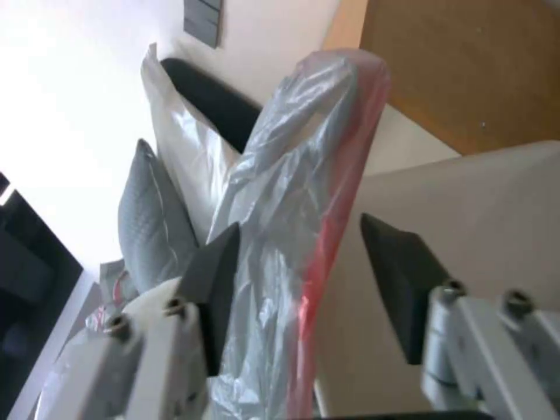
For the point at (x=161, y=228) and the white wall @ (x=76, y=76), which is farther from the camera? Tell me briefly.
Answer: The white wall @ (x=76, y=76) is more distant.
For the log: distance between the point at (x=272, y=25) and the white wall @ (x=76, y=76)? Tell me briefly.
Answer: Close to 76.9 cm.
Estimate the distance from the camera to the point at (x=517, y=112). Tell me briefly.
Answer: Somewhere near 33.5 cm.
